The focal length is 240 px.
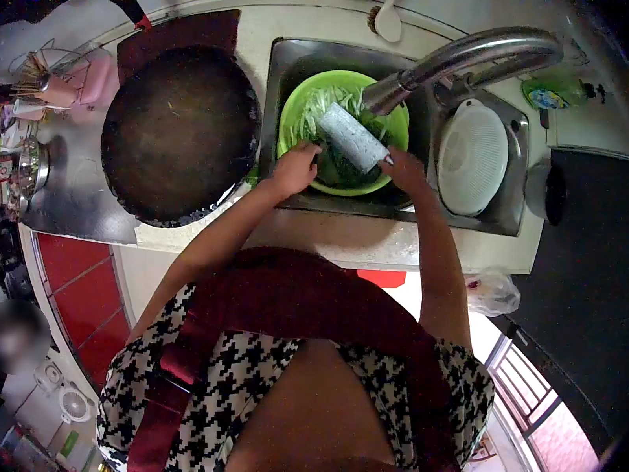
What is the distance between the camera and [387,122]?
0.548 meters

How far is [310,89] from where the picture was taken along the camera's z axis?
502 mm

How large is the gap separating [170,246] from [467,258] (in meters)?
0.735

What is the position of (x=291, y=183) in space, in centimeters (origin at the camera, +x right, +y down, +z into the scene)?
(-3.8, -8.8, 39.9)

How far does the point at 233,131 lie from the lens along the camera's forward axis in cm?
38.7

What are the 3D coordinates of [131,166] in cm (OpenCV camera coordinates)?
(-38.2, -14.9, 38.3)

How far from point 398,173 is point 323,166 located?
0.187 metres

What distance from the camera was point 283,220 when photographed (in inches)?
18.56

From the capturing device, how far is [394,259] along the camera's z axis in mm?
511

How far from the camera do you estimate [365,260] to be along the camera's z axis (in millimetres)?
507

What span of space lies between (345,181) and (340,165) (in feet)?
0.133

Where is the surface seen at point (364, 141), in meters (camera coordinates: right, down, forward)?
(0.115, -0.212, 0.506)

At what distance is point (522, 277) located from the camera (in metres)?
0.547

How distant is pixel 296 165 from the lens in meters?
0.414

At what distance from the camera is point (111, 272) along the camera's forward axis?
106.6cm

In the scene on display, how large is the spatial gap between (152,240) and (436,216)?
23.71 inches
